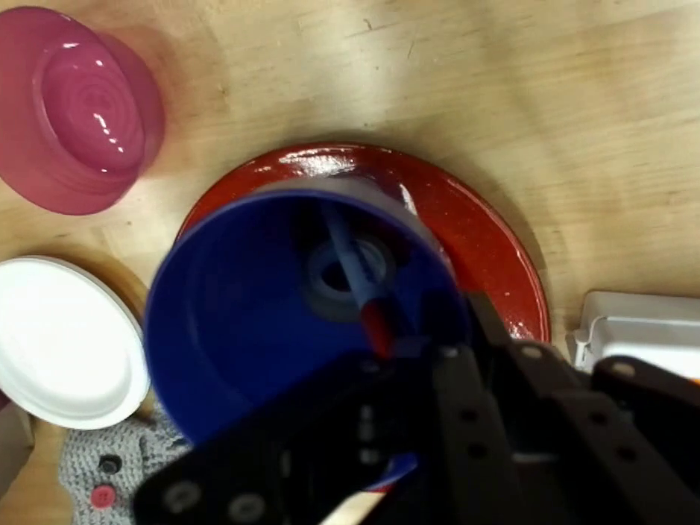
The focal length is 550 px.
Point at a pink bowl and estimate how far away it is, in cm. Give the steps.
Position in the image: (60, 92)
Edge pixels: (17, 191), (96, 34)
Size in pixels = √((96 − 17)² + (191 − 34)²) = 176 px
True size ≈ 11.0 cm
Distance from the camera = focal length × true size ÷ size in pixels = 550 × 11.0 ÷ 176 = 34.4 cm
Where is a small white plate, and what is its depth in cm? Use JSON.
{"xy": [54, 329], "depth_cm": 42.8}
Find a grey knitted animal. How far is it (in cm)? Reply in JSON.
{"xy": [113, 456], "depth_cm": 44.2}
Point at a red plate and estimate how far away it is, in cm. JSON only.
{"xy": [491, 262], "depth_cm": 32.0}
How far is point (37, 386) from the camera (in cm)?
44.8
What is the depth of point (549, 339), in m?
0.329
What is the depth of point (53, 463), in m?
0.501
